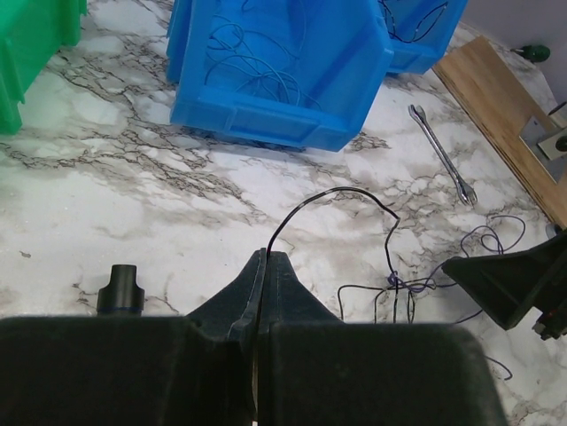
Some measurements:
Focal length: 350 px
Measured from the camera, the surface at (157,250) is 238mm away.
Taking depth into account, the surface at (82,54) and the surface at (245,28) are 163mm apart.
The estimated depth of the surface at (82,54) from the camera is 267mm.
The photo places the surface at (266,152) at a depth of 315mm.
